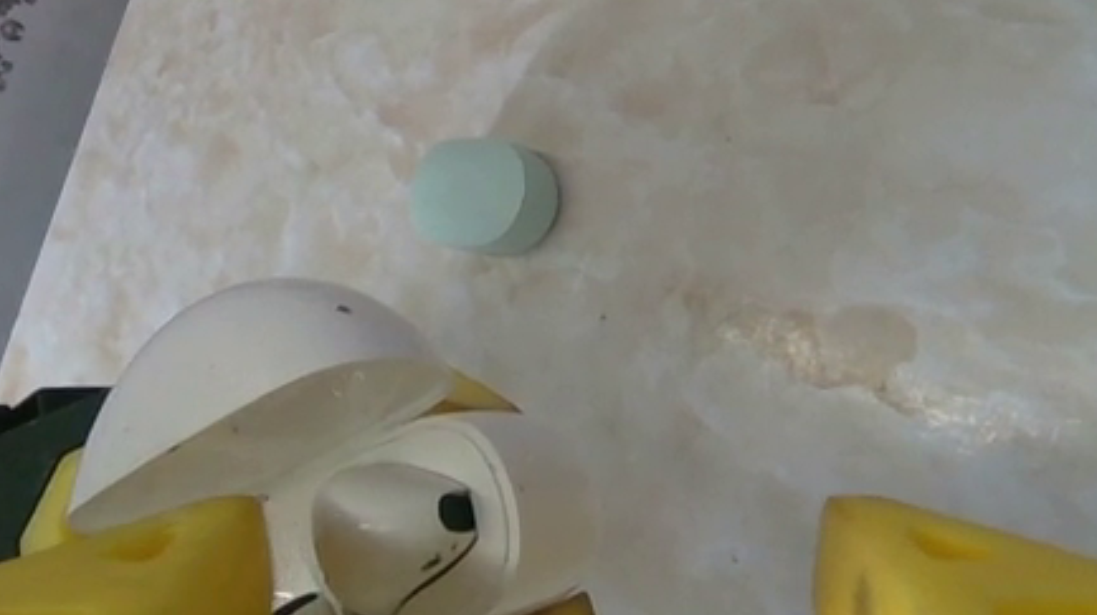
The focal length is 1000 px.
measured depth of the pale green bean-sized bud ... 36cm
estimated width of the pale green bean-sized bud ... 4cm
